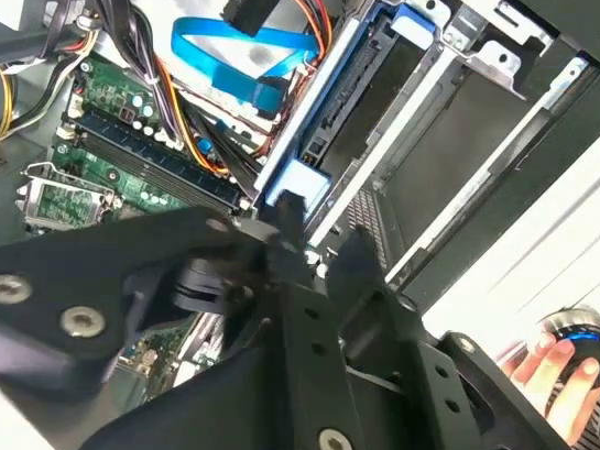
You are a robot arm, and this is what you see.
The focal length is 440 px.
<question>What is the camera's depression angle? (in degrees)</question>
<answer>61</answer>
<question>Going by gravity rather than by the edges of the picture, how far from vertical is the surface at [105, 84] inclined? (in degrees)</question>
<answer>85</answer>
